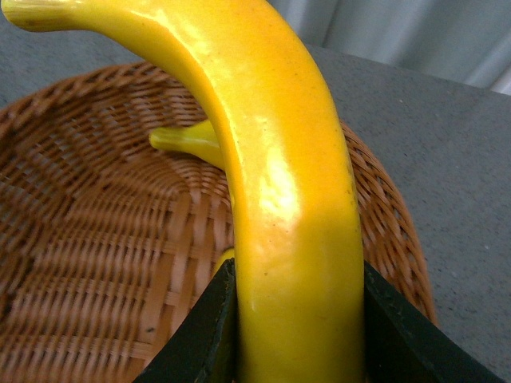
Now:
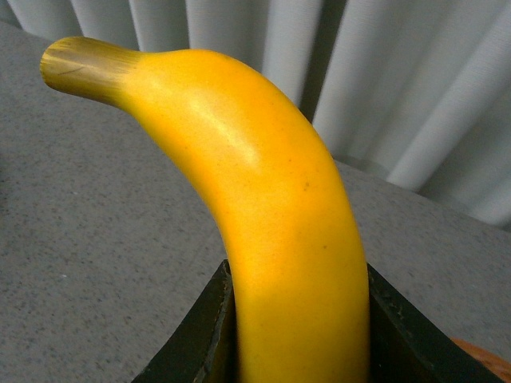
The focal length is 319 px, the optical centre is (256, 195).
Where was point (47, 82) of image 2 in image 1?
moved
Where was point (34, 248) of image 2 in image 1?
out of view
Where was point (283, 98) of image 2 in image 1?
moved
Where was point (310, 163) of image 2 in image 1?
moved
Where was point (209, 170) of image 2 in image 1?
moved
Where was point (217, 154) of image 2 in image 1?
moved
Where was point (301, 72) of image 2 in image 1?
out of view
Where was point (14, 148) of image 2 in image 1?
out of view
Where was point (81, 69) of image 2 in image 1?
moved
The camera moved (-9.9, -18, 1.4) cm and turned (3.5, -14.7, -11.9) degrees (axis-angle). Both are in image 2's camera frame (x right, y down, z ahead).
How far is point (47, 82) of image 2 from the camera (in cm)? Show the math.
In image 1: it moved, so can't triangulate
Depth by eye ~ 9.2 cm
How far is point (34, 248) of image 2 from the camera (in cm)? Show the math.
In image 1: out of view, so can't triangulate
Depth by eye ~ 30.3 cm
